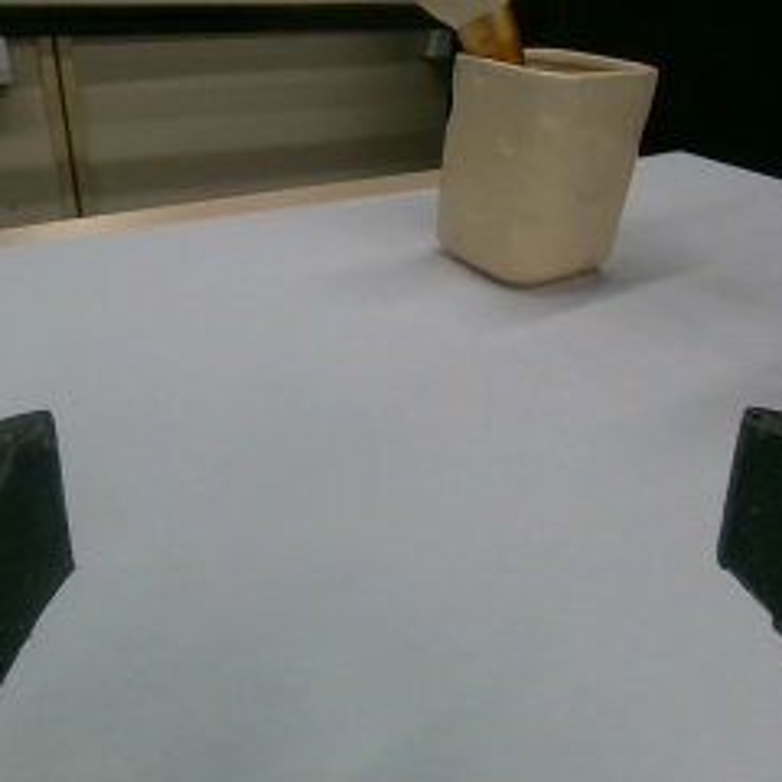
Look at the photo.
Operator: how wide the cup is?
Robot: Somewhere near 9.6cm.
